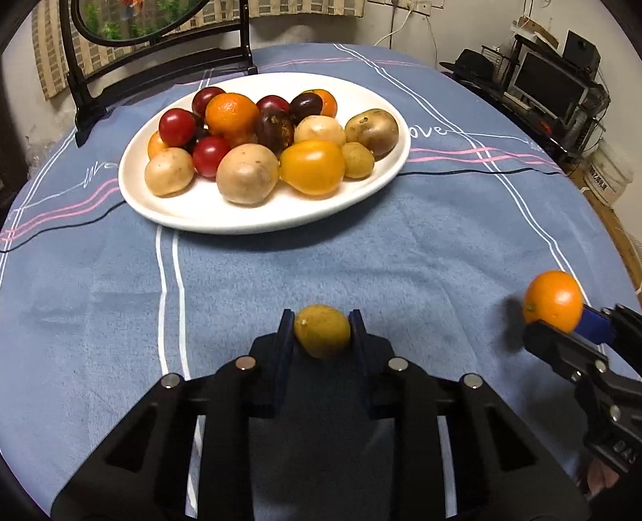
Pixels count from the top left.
**Who is nearer to the camera, the point at (188, 326) or the point at (421, 208)?**
the point at (188, 326)

**how much behind the point at (330, 415) is the point at (307, 153)**
~4.2 centimetres

**Measure the straight-line distance from the point at (330, 415) to the point at (301, 38).**
~119.4 centimetres

**the camera and the point at (506, 237) more than 7 centimetres apart?**
yes

